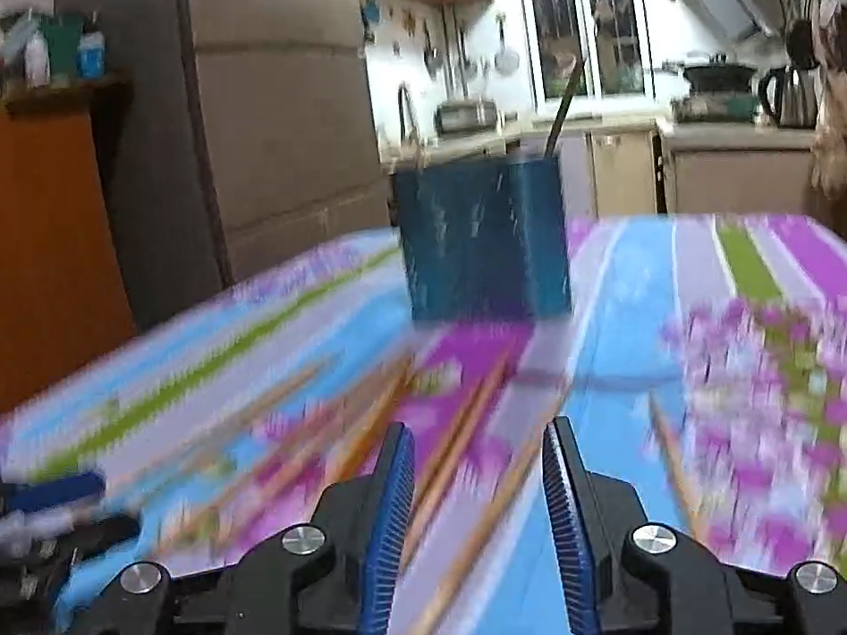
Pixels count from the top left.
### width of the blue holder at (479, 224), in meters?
0.140 m

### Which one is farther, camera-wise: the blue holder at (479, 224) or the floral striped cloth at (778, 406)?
The blue holder

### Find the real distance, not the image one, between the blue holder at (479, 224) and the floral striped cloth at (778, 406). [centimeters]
26.4 cm

